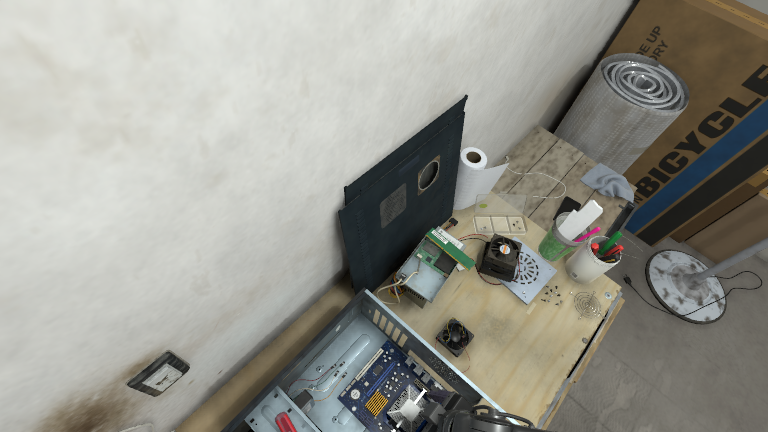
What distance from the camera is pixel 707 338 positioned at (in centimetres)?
205.7

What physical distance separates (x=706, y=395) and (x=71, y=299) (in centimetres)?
250.7

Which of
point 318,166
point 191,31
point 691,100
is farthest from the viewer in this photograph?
point 691,100

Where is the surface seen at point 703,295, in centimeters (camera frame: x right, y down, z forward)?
(171.6, 42.7, 213.7)

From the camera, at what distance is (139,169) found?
0.365 meters

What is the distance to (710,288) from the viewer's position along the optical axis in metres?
2.172

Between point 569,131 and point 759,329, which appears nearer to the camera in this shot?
point 569,131

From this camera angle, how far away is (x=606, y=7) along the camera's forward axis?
1.398 metres

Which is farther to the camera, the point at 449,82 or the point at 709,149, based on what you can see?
the point at 709,149

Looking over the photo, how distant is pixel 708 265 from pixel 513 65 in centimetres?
212.2

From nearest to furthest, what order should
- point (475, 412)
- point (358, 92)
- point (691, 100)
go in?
point (358, 92) < point (475, 412) < point (691, 100)

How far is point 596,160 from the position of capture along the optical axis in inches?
71.33

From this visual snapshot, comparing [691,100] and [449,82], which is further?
[691,100]

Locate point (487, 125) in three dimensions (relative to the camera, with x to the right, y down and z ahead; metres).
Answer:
(0.312, -0.273, 1.200)

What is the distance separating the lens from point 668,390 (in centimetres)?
189.3

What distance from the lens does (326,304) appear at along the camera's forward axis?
1.017 m

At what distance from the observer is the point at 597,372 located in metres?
1.903

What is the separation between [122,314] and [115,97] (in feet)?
0.956

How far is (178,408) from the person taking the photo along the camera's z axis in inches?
31.22

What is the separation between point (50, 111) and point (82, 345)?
1.013 feet

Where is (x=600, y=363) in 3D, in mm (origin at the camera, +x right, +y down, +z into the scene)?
(1050, 715, 1928)

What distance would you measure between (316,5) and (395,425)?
78.1 cm

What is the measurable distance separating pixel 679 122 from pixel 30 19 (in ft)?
7.433
